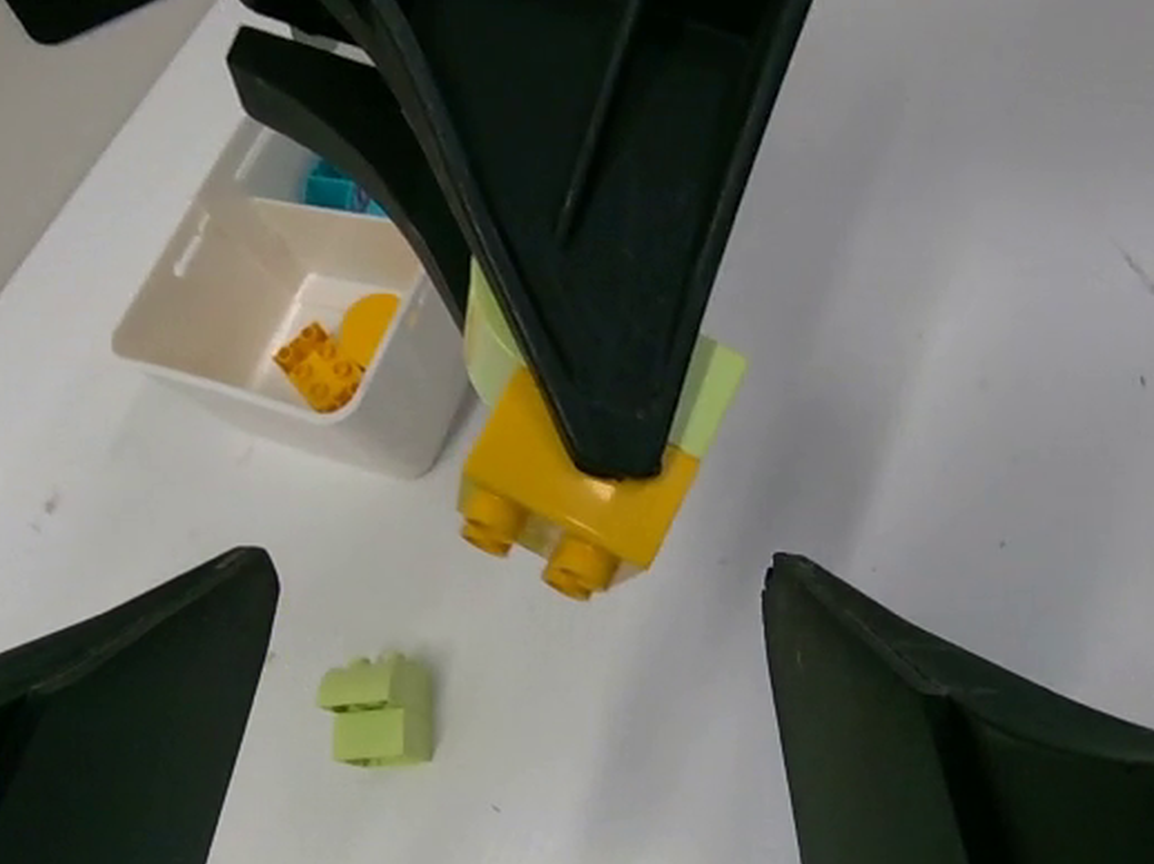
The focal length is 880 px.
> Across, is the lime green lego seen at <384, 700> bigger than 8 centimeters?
No.
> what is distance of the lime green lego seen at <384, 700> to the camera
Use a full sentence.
The lime green lego seen at <384, 700> has a depth from the camera of 0.350 meters.
